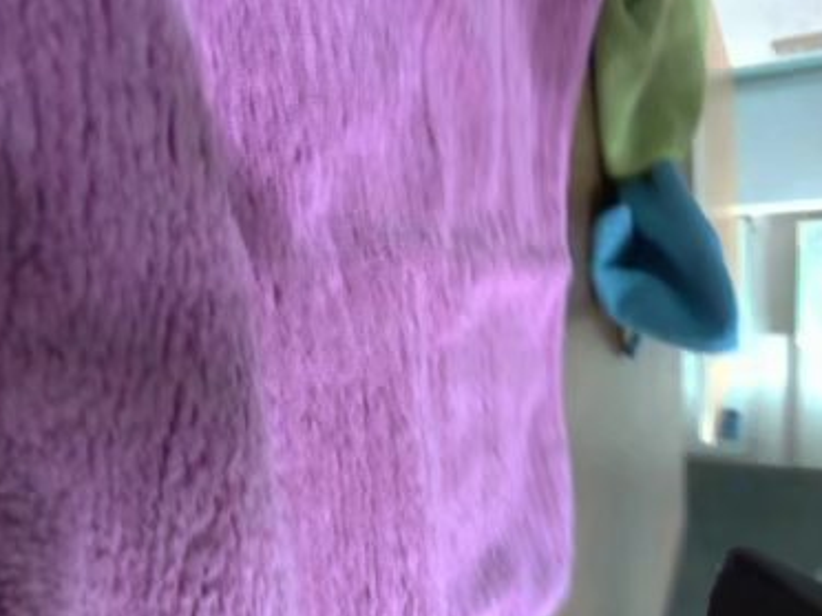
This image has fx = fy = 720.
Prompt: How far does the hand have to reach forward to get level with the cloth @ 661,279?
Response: About 12.4 in, forward only.

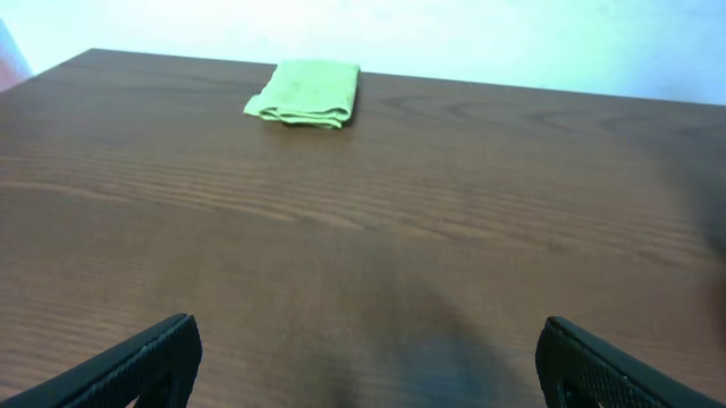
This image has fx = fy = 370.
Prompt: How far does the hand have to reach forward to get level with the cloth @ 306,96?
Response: About 15.6 in, forward only.

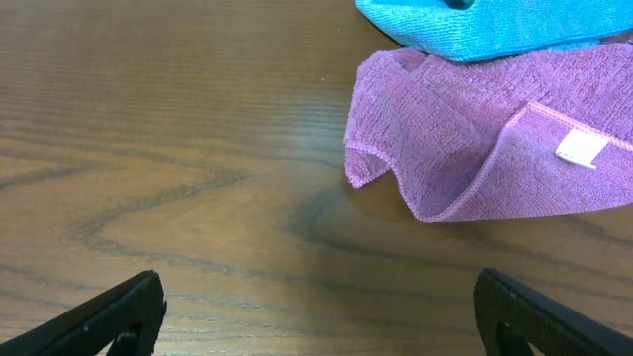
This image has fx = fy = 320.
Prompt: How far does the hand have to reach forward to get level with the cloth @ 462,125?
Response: About 5.5 in, forward only.

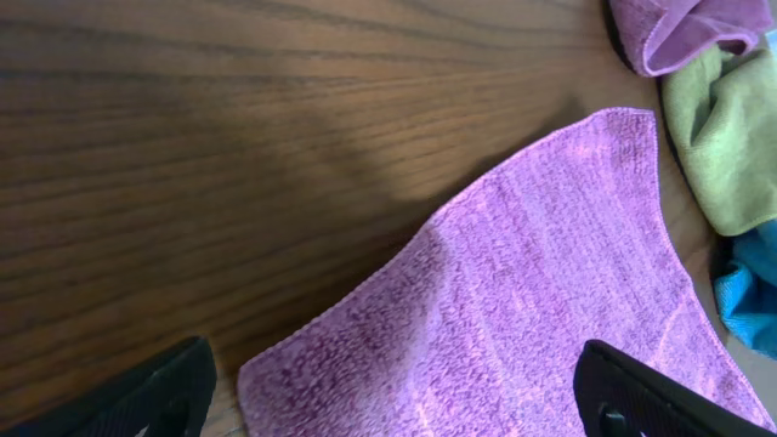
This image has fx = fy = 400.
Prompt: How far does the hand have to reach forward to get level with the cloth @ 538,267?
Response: About 3.9 in, forward only.

